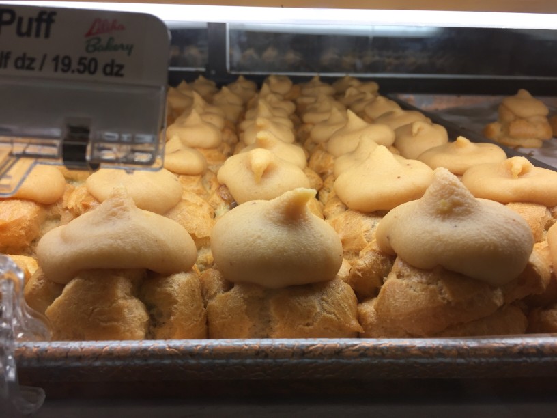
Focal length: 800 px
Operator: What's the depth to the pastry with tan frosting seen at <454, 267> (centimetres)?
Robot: approximately 29.8 centimeters
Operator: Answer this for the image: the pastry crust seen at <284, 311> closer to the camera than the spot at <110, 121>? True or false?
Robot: false
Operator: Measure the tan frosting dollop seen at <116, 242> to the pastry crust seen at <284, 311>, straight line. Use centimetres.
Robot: approximately 7.0 centimeters
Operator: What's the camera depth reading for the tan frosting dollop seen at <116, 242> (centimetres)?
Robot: approximately 29.6 centimeters
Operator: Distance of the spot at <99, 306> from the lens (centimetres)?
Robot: approximately 29.9 centimeters
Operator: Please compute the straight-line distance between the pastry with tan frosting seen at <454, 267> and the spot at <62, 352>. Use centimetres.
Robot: approximately 14.6 centimeters
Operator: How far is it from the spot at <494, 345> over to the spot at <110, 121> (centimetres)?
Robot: approximately 15.5 centimeters
